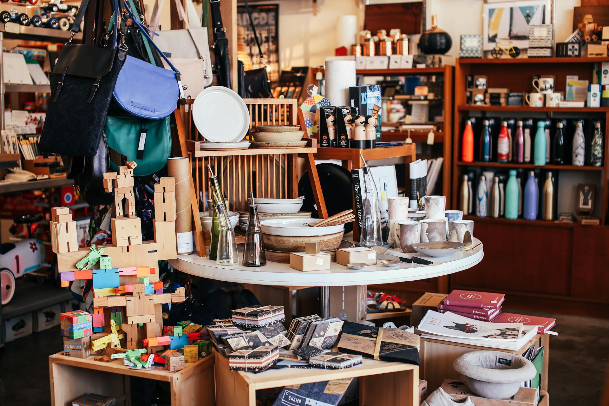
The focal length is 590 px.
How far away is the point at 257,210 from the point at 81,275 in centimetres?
69

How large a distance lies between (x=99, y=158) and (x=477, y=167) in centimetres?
355

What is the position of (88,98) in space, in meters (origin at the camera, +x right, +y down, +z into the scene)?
(-0.82, -0.40, 2.25)

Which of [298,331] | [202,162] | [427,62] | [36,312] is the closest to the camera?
[298,331]

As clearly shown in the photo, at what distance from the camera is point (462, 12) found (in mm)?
5027

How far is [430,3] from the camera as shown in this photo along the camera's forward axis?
5070mm

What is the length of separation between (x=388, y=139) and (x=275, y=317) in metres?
3.12

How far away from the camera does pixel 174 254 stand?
90.2 inches

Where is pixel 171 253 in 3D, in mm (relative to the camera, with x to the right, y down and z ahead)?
(-514, 195, 2287)

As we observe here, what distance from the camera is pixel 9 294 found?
3969 mm

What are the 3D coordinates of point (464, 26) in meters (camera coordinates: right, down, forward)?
(1.36, -1.51, 5.04)

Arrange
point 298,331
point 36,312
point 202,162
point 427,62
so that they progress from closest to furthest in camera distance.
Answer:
point 298,331 < point 202,162 < point 36,312 < point 427,62

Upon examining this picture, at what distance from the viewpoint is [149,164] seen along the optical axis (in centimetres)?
250

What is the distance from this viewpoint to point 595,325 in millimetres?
4273

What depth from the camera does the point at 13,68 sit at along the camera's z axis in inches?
172

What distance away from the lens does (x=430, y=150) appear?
16.9 feet

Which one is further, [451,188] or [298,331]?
[451,188]

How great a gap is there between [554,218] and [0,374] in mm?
4048

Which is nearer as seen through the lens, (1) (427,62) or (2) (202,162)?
(2) (202,162)

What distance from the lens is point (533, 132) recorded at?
15.6 feet

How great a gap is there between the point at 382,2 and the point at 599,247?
8.98ft

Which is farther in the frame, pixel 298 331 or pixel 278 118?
pixel 278 118

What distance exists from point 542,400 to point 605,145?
2.60 m
